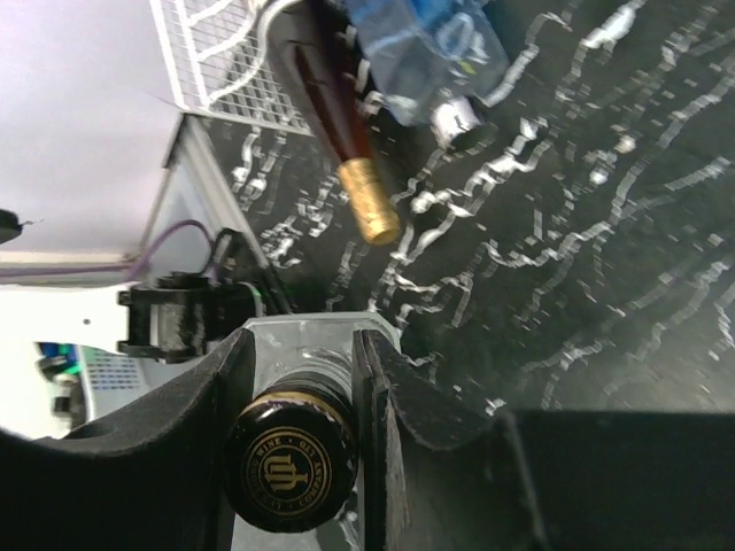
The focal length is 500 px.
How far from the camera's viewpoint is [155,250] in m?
0.786

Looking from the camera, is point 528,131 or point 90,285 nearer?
point 528,131

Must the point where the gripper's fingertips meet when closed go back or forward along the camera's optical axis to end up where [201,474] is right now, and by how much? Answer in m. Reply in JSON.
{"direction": "back", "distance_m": 0.066}

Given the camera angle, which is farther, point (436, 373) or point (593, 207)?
point (436, 373)

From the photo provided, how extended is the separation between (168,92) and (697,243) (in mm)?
623

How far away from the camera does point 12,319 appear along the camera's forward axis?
431 mm

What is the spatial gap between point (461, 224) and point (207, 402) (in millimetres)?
306

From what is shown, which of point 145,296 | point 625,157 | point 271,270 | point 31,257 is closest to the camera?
point 625,157

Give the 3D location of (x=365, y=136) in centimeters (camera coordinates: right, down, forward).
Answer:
(-0.2, -11.1, 40.0)

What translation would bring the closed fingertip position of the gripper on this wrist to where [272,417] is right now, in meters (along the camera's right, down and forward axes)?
(-0.002, 0.011, -0.042)

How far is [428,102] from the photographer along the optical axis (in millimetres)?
318

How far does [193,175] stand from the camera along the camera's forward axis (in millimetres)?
683

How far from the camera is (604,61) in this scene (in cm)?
30.2

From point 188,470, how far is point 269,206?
0.494 metres

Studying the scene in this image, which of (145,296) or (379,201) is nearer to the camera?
(379,201)

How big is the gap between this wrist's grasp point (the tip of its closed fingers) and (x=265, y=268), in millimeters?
419

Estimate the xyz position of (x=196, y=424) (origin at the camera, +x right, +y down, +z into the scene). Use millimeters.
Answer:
(-29, 25, 81)

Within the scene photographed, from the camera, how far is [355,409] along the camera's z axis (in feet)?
0.411

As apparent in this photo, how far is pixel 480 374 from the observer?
0.361 meters

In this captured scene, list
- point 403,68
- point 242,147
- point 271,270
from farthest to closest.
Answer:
point 242,147
point 271,270
point 403,68

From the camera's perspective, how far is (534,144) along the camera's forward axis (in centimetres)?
33.2

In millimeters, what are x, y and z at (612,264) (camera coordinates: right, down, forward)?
(142, -6, 299)

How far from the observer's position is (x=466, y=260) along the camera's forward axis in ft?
1.211

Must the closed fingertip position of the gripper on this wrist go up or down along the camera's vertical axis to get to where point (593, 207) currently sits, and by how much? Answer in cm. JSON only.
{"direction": "up", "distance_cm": 6.0}

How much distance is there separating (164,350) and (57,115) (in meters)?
0.363

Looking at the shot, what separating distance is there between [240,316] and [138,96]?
1.121ft
